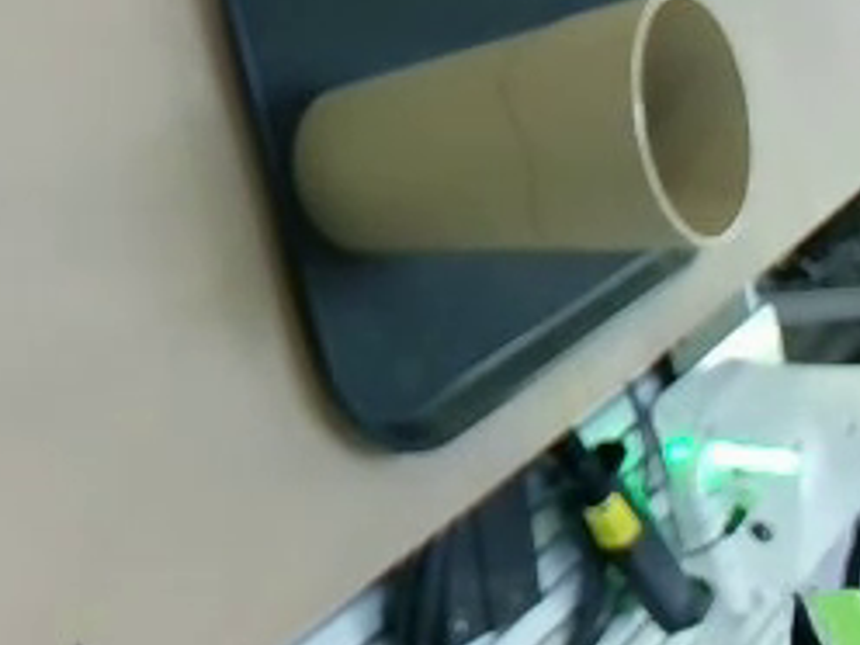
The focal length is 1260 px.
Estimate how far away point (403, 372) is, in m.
0.524
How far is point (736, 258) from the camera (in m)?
0.779
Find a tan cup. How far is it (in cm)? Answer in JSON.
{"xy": [584, 133], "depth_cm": 38.6}
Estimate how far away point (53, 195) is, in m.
0.403
